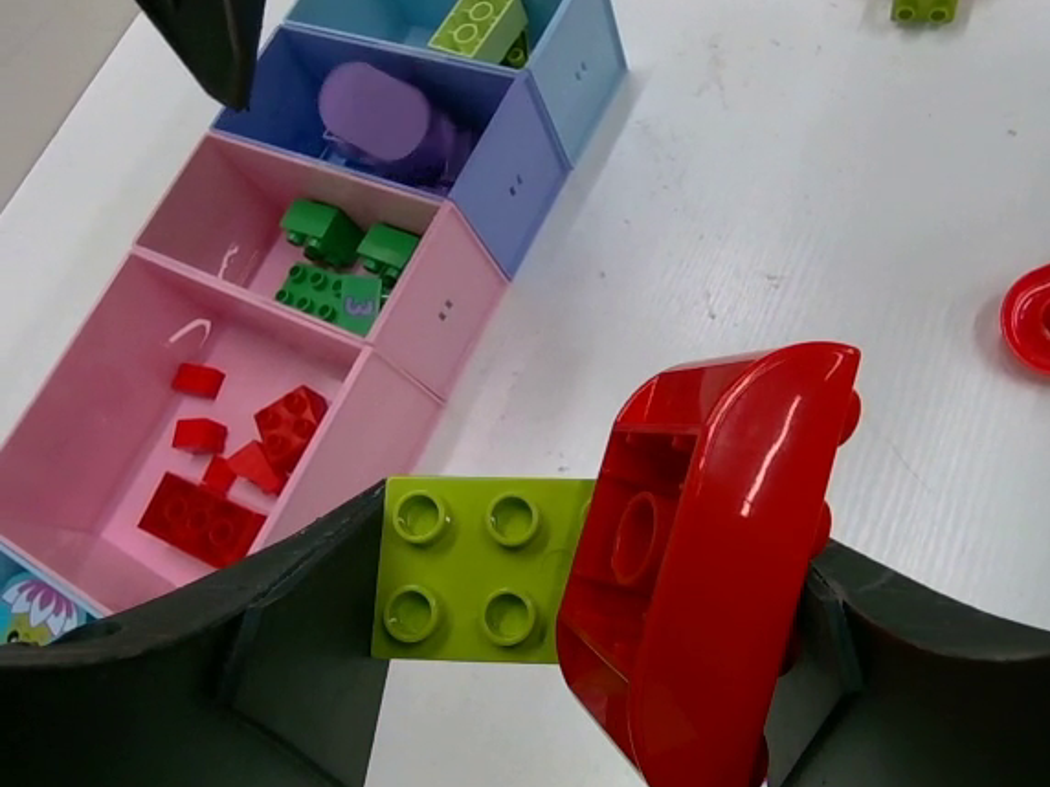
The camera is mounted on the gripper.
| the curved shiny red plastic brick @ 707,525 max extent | 5.1cm |
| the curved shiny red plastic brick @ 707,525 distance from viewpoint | 8.5cm |
